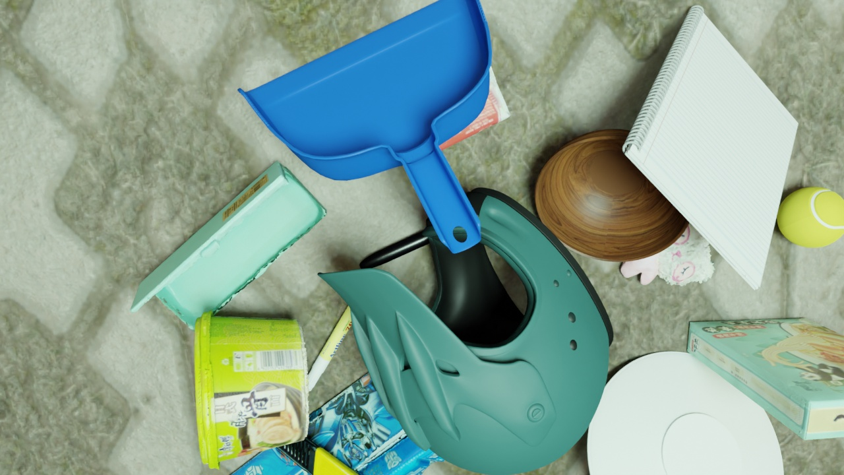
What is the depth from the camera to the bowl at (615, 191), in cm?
60.7
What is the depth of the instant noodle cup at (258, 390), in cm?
58.5
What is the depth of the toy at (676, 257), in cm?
65.3
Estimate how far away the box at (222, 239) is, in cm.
57.9
